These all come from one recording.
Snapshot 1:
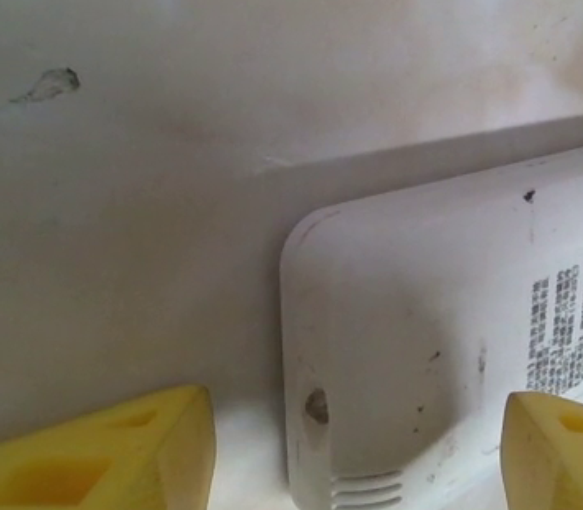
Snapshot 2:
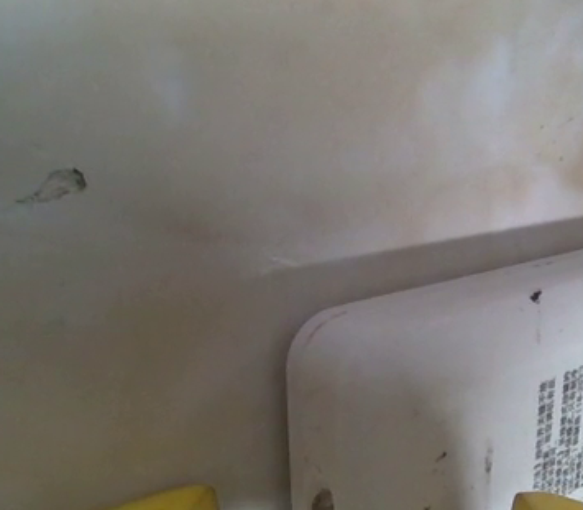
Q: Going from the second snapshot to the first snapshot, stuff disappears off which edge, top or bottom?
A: top
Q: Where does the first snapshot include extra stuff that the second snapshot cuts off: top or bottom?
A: bottom
